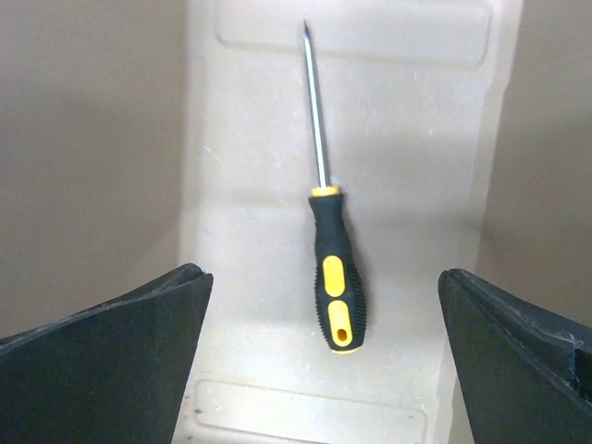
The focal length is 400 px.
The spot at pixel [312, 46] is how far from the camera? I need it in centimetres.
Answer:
24.5 cm
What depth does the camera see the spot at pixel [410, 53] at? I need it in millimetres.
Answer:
237 mm
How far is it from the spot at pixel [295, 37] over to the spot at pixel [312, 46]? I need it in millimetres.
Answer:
12 mm
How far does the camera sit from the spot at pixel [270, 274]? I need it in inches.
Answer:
10.7 in
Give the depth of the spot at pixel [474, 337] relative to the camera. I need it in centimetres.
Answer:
10.5 cm
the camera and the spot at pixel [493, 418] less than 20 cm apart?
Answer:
yes
